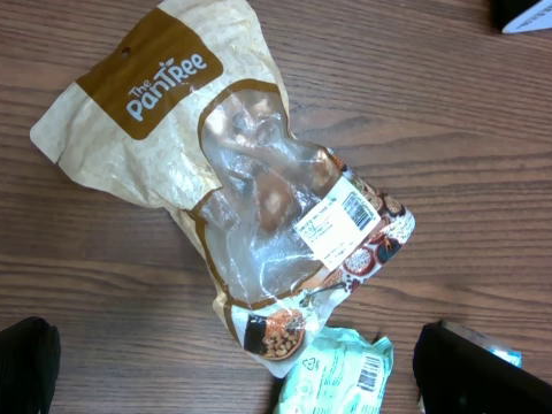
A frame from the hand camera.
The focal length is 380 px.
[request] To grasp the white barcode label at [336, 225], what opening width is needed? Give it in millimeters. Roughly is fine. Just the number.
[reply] 48
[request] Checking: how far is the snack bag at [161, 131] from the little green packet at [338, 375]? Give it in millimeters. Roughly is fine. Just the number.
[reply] 201
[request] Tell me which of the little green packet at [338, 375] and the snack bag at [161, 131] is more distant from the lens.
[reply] little green packet
